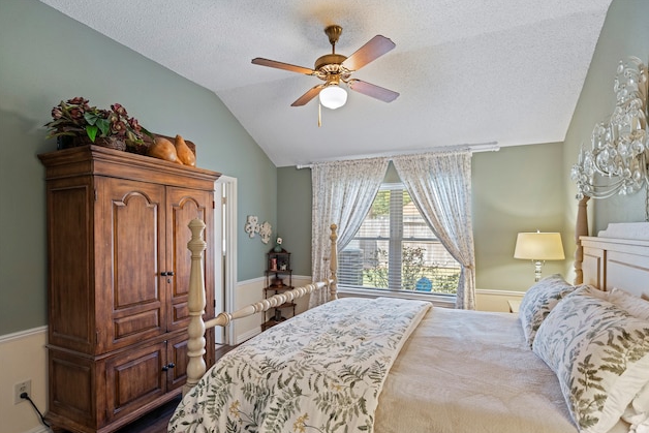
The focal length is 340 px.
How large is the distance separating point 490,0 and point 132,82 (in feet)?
9.46

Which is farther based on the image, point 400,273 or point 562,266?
point 400,273

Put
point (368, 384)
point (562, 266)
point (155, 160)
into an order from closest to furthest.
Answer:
point (368, 384) → point (155, 160) → point (562, 266)

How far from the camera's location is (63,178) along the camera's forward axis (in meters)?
2.18

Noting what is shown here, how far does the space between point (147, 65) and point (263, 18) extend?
4.29 ft

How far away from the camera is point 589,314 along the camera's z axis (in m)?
1.35

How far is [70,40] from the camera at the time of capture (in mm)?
2491

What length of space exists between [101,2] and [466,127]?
3.45m

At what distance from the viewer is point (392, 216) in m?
4.44

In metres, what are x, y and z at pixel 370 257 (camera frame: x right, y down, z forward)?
(0.63, 0.56, 4.57)

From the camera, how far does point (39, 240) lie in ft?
7.43

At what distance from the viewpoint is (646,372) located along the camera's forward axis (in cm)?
105

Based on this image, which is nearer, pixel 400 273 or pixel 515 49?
pixel 515 49

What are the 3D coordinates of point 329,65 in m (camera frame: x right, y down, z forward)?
(0.03, -1.02, 2.26)

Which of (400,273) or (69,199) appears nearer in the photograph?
(69,199)

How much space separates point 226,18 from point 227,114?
1656 millimetres

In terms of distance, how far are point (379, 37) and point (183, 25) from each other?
5.37 ft

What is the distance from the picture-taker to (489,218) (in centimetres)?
385

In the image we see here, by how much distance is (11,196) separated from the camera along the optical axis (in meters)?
2.14

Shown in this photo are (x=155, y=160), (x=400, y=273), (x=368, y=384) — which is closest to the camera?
(x=368, y=384)

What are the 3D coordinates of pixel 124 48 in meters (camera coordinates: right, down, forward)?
(-1.70, -1.43, 2.86)

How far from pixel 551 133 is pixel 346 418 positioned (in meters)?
3.66

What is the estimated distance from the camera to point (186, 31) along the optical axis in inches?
105
